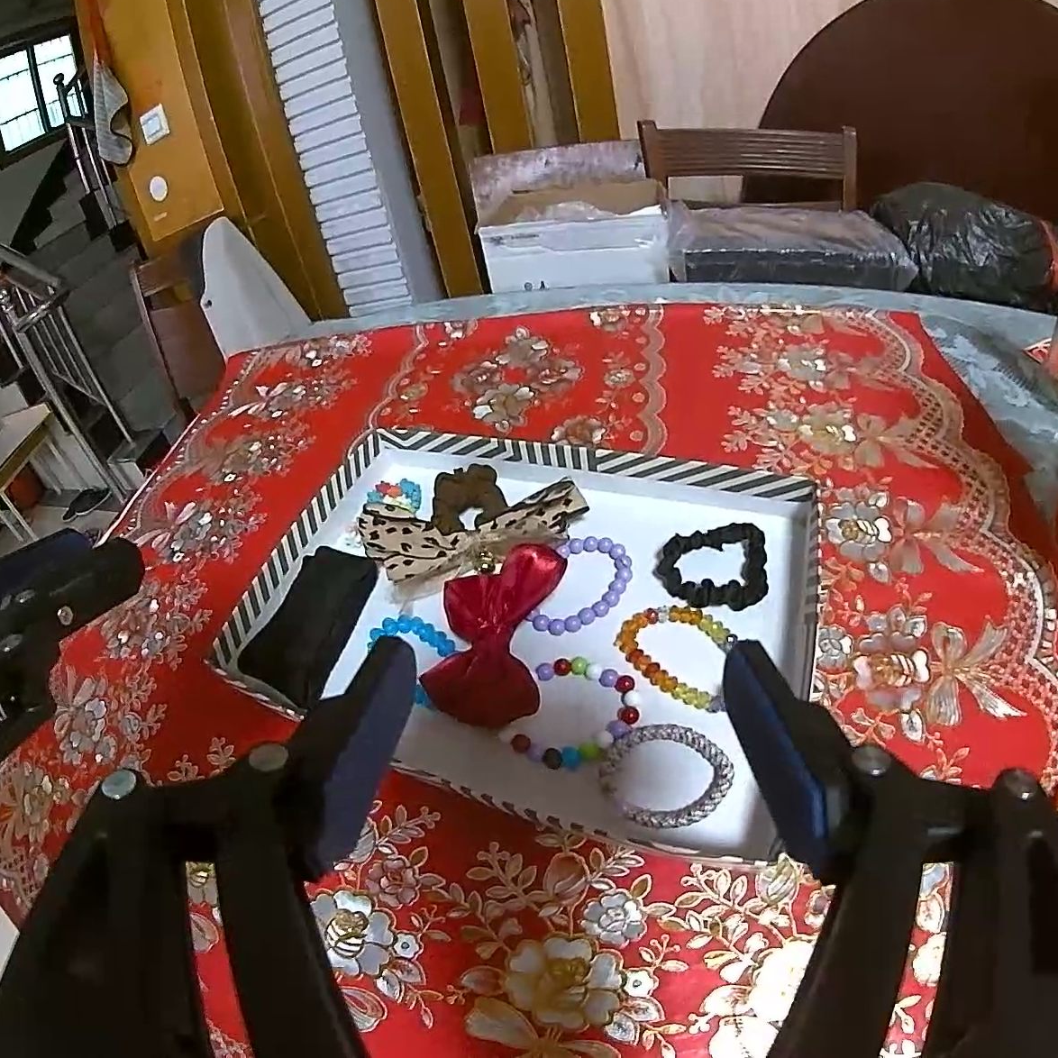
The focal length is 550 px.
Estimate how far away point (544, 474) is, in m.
0.394
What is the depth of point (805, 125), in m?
0.839
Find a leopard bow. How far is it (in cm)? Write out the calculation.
Pixel: (416, 555)
Edges: (366, 552), (567, 526)
Span in pixels = sqrt((567 - 366)^2 + (552 - 526)^2) = 203 px
True span: about 13.2 cm
Distance from the camera = focal length * true span / span in pixels = 550 * 13.2 / 203 = 35.8 cm
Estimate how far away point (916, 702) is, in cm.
24.2
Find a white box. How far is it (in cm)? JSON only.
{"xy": [622, 246], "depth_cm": 67.4}
